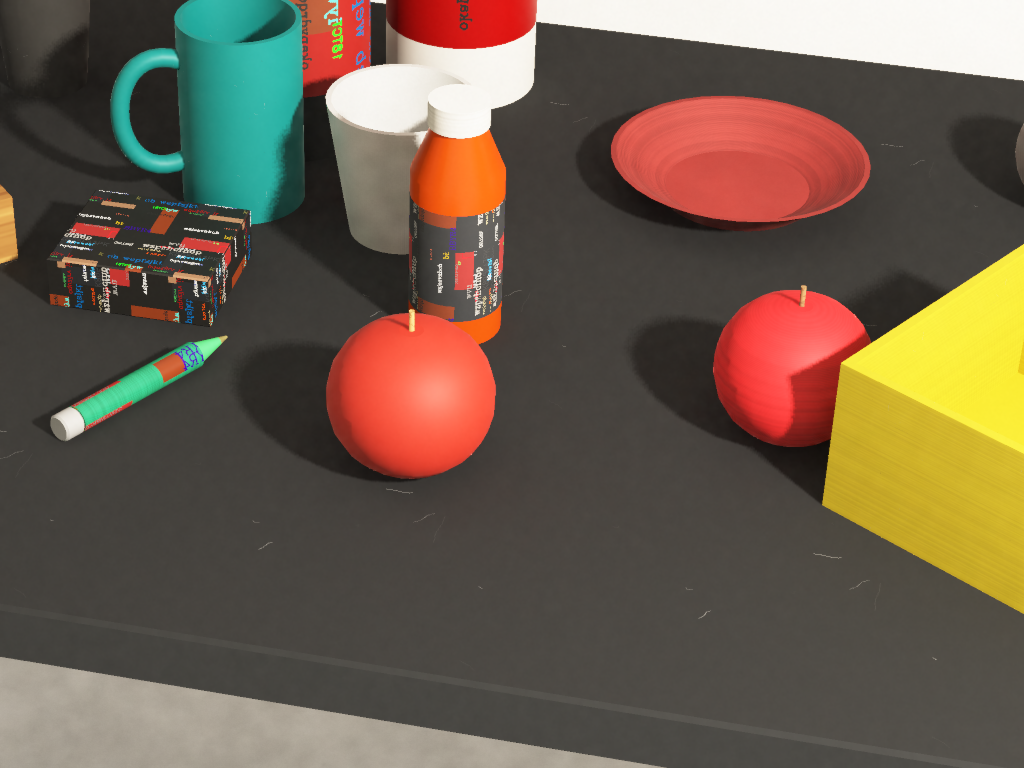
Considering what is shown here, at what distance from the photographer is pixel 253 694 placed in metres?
1.00

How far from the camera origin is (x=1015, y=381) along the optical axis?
1.17 meters

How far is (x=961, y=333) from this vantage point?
1105mm

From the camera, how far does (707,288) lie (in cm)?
123.2

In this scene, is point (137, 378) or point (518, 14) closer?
point (137, 378)

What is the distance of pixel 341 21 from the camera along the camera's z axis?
1292mm

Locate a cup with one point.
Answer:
[381,153]

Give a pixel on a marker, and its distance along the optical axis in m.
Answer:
(132,388), 1.121 m

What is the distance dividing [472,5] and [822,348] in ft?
1.22

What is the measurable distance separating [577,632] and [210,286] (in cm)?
29.0

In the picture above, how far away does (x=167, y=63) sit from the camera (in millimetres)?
1233

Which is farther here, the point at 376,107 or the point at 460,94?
the point at 376,107

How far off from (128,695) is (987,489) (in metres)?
1.01

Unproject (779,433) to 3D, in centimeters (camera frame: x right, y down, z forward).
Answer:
(12.2, 2.3, 109.1)

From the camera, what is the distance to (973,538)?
1025 mm

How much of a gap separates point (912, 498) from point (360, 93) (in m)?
0.39

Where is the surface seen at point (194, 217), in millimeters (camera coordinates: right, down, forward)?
(-162, -85, 1220)

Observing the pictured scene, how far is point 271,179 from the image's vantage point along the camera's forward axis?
1.26 meters
